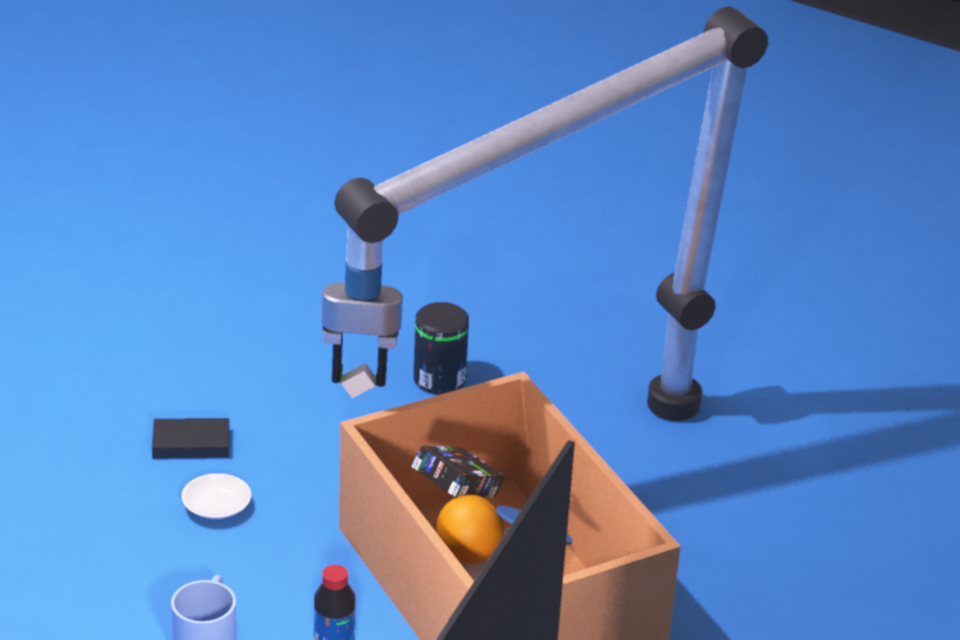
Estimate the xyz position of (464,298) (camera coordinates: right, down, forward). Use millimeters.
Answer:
(-23, -32, 3397)

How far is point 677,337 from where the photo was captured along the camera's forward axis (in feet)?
10.20

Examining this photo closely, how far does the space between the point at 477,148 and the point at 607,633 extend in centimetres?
60.0

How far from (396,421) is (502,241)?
2.310 feet

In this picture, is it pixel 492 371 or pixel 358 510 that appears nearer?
pixel 358 510

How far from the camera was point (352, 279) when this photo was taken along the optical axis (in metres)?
2.80

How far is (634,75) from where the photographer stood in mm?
2837

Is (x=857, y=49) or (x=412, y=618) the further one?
(x=857, y=49)

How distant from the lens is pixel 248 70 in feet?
12.92

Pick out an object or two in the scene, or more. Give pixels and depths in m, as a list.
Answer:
- bowl [216,496]: 2.988 m
- can [440,347]: 3.150 m

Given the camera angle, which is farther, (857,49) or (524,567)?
(857,49)

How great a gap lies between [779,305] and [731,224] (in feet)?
0.74

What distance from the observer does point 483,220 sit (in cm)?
357.7

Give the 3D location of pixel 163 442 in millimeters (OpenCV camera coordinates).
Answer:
(-418, 162, 3050)

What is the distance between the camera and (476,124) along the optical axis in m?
3.82

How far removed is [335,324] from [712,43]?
0.58m

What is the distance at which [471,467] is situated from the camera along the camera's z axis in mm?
2794

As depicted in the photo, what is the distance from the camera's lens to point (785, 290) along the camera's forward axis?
11.330ft
